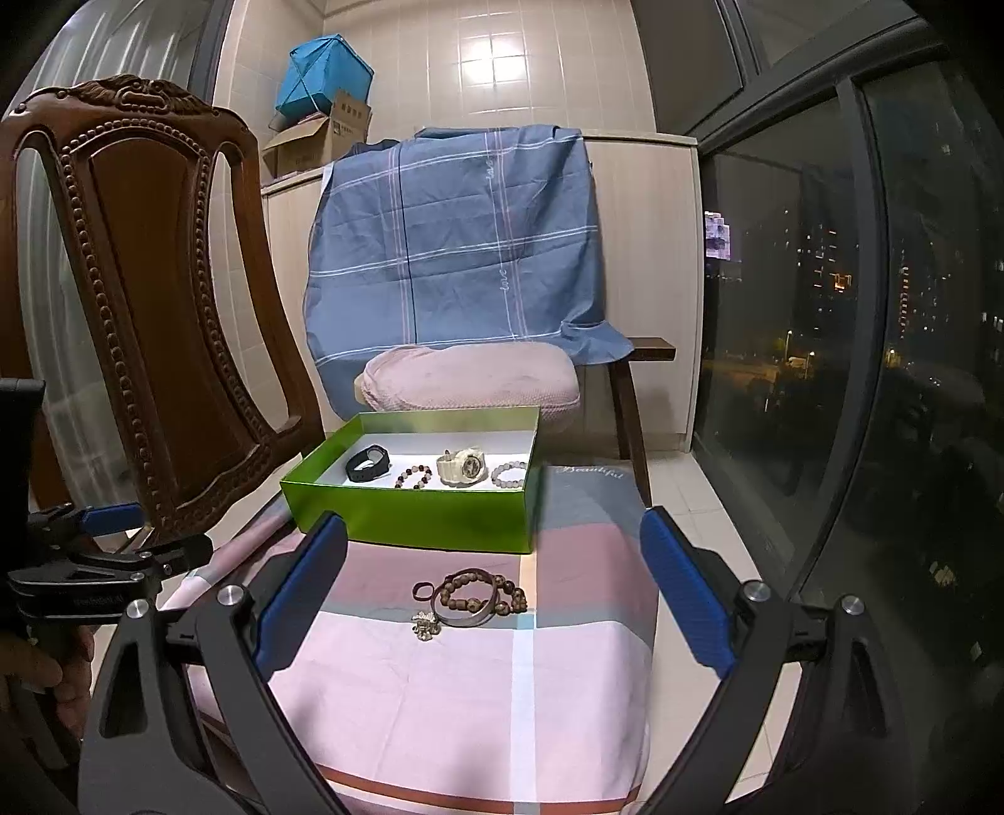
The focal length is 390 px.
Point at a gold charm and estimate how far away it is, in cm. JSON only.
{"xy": [425, 624], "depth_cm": 27.9}
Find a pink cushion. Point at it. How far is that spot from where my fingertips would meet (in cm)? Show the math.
Where the fingertips would meet: at (499, 513), depth ≈ 12.9 cm
Pink cushion: at (467, 376), depth ≈ 65.3 cm
Ahead = object depth − fingertip depth = 65.3 − 12.9 = 52.4 cm
Right of the fingertips ≈ -5.0 cm
Down from the fingertips ≈ -8.9 cm
Distance = √(ahead² + right² + down²) = √(52.4² + (-5.0)² + (-8.9)²) = 53.4 cm
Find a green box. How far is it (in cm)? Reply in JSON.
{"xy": [415, 518], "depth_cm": 35.6}
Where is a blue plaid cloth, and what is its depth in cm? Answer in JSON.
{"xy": [458, 243], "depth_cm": 111.9}
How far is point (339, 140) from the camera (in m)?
1.163
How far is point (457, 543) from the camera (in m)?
0.360
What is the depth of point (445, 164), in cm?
103.3
